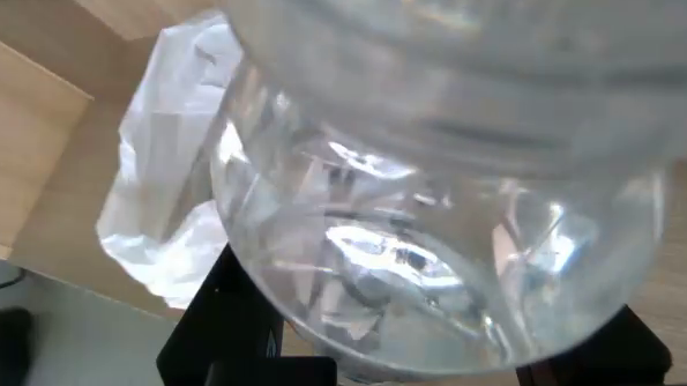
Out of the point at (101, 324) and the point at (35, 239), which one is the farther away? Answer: the point at (101, 324)
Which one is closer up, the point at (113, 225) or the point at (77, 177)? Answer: the point at (113, 225)
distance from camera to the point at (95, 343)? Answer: 1.487 m
